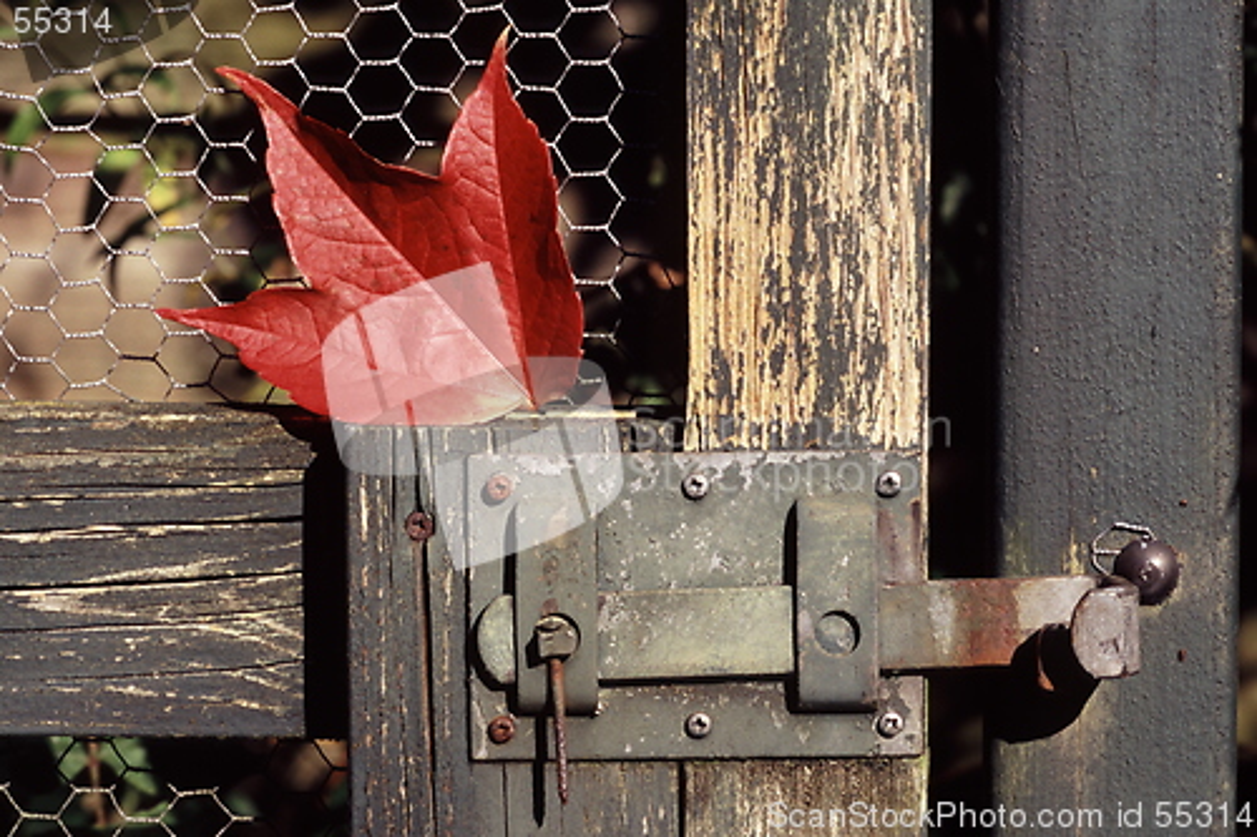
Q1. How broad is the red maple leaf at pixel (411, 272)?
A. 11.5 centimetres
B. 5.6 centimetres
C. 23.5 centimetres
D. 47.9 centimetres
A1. A.

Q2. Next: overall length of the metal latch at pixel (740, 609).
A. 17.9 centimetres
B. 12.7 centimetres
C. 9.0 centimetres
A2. A.

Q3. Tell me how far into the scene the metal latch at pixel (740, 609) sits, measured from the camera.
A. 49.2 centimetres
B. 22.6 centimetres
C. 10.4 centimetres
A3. A.

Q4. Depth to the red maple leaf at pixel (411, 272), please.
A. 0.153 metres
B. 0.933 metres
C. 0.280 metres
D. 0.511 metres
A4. D.

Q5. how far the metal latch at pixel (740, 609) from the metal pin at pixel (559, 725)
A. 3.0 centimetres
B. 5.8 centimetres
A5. B.

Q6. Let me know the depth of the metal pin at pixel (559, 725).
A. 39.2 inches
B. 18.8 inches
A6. B.

